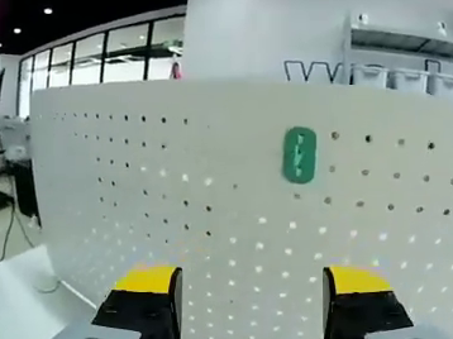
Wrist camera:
Would the horizontal pixel coordinate of the centre be larger than that of the green hook?
no
Splitting the photo down the middle, which half would be wrong to throw away if the part of the white pegboard at (400,249) is needed, right or left?
right
